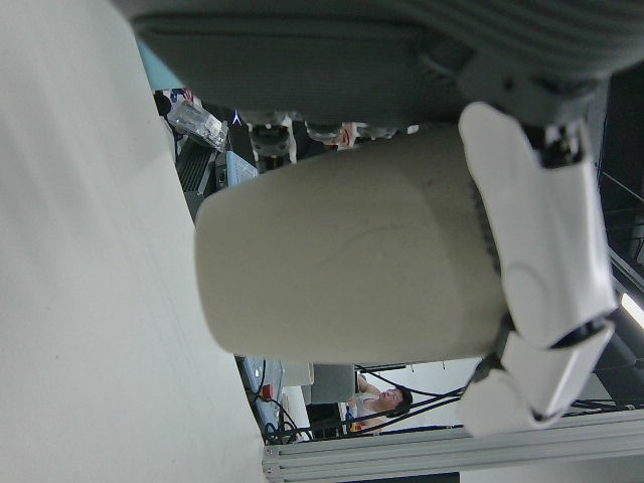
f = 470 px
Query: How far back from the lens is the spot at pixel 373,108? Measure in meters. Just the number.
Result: 0.090
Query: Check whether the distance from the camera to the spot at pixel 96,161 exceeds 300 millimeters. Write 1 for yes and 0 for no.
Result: 1
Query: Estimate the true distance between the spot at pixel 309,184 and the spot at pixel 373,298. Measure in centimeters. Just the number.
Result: 3.4
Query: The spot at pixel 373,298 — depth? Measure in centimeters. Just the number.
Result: 10.5
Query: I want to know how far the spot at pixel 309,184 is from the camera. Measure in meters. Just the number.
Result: 0.118
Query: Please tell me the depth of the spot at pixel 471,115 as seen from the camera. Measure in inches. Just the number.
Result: 3.1
